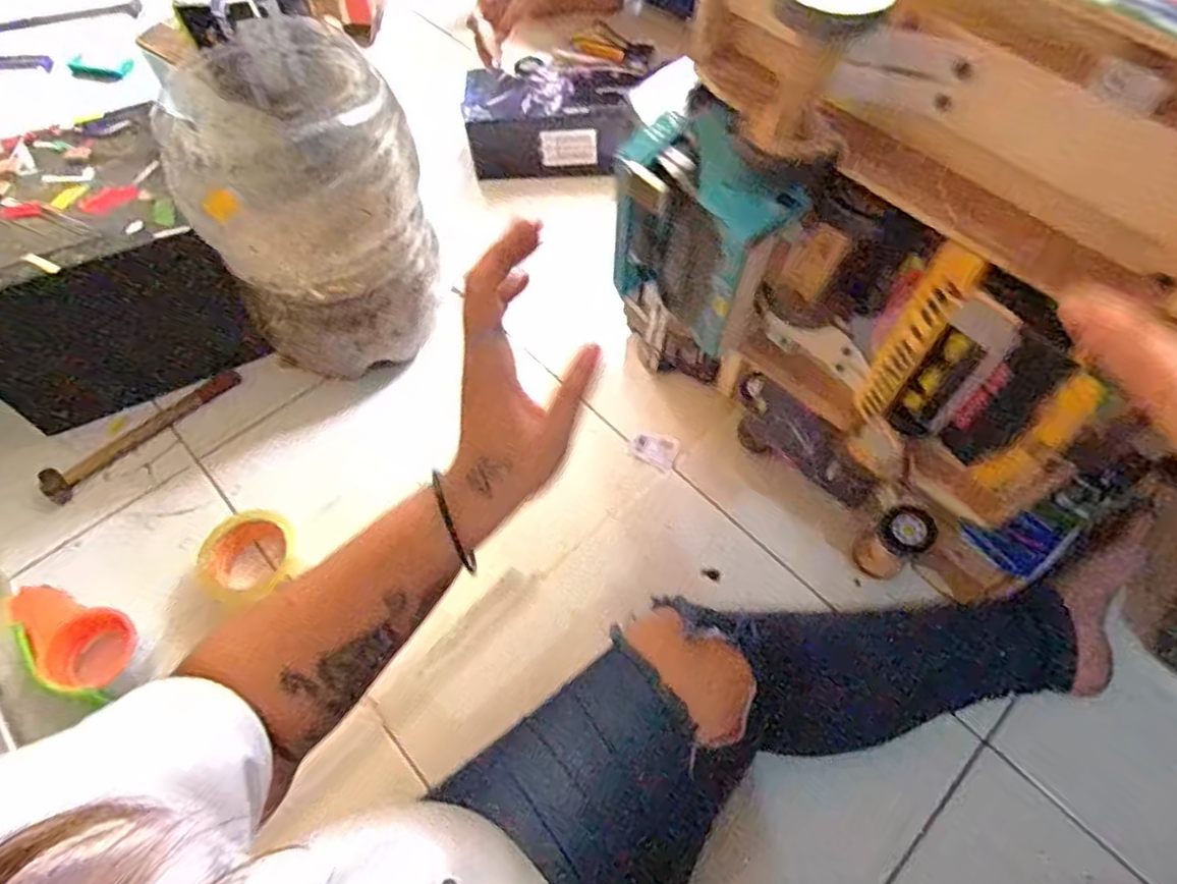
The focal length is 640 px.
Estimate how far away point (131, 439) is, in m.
0.781
